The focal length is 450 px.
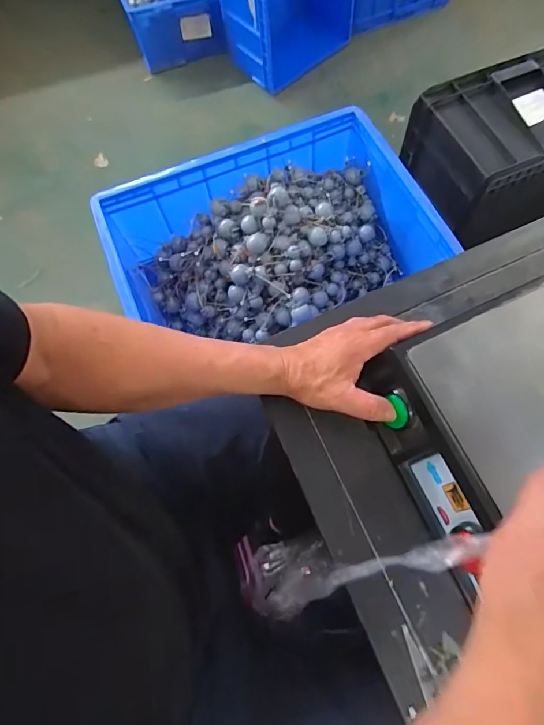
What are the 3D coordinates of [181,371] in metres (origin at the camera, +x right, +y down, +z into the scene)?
(-0.085, 0.006, 0.441)

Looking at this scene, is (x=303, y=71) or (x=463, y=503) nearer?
(x=463, y=503)

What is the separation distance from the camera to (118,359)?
418 millimetres

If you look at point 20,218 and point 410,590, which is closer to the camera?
point 410,590

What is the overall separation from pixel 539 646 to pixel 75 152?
1.700 metres

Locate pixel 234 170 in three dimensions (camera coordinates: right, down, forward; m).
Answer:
(-0.071, -0.372, 0.838)

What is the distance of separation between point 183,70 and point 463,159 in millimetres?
1269

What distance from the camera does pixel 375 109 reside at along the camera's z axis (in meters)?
1.501

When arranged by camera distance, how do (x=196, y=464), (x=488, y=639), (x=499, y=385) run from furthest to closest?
(x=196, y=464) > (x=499, y=385) > (x=488, y=639)

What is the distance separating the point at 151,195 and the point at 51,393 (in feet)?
1.749

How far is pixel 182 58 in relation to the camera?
1568mm

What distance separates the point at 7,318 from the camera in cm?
34.6

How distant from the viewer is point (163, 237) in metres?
0.907

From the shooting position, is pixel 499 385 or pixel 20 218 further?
pixel 20 218

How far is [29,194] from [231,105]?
0.740 meters

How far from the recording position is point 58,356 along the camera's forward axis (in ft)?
1.290

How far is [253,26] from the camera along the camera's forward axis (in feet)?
4.369

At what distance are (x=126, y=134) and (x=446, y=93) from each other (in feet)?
3.685

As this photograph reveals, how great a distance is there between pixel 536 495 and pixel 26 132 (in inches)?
69.30

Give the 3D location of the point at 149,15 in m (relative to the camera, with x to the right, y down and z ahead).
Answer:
(-0.410, -1.164, 1.411)

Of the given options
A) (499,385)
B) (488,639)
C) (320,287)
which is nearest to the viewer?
(488,639)

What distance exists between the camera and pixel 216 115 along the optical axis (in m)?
1.531

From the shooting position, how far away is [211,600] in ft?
1.740
